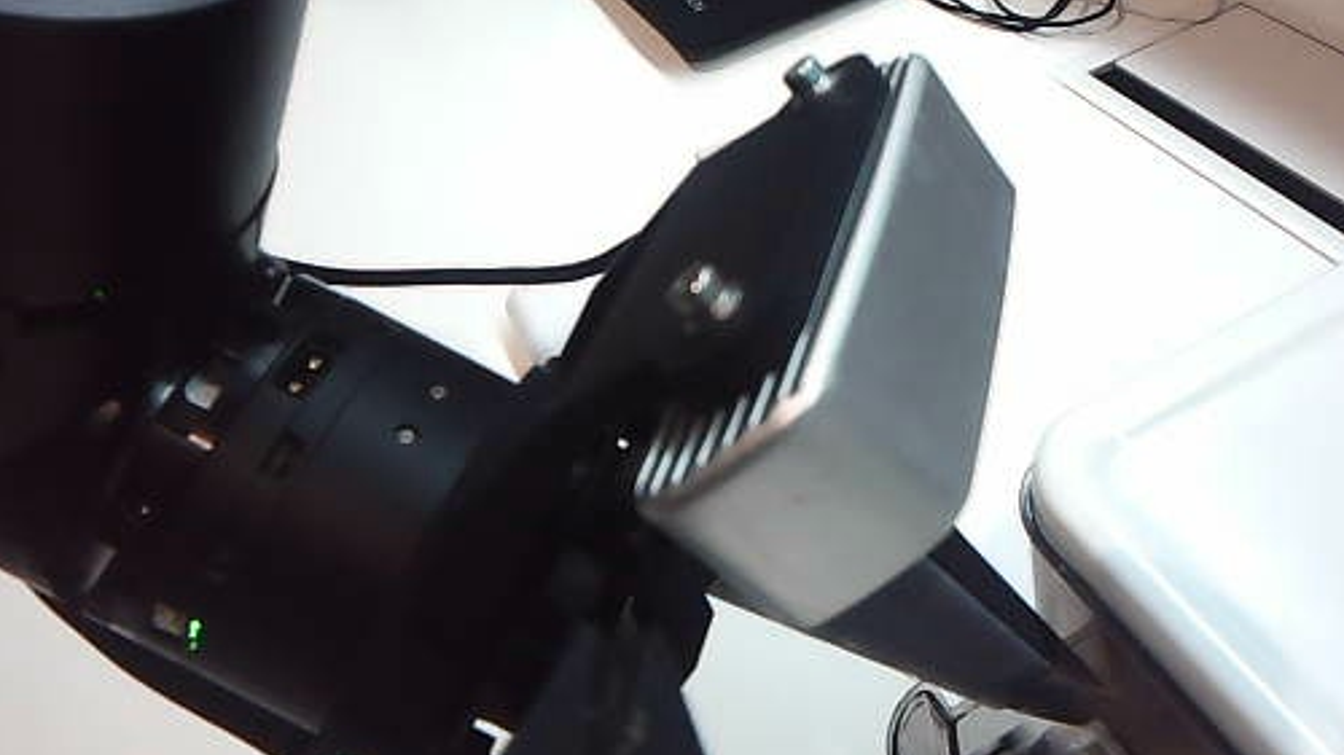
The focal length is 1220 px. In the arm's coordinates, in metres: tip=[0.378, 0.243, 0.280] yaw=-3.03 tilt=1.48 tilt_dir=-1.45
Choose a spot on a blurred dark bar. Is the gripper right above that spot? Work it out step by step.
Blurred dark bar: pixel (643, 748)
Where the gripper would land: below the image
Gap right in the image ≈ 0.004 m
Gap up in the image ≈ -0.010 m (measured parallel to the ground, though from here the point appears above the landing spot)
Image right, in the arm's axes = (cos(yaw), sin(yaw)) = (cos(-3.03), sin(-3.03)) = (-0.994, -0.111)
Image up, in the arm's axes = (-sin(yaw), cos(yaw)) = (0.111, -0.994)
Move = gap right * image right + gap up * image up = 0.004 * (-0.994, -0.111) + (-0.010) * (0.111, -0.994) = (-0.005, 0.009) m
Goal = tip + move = (0.378, 0.243) + (-0.005, 0.009) = (0.373, 0.252) m
Length of the move = sqrt((-0.005)^2 + 0.009^2) = 0.010 m
Lined up (within 0.02 m)? 0.010 < 0.02, so yes
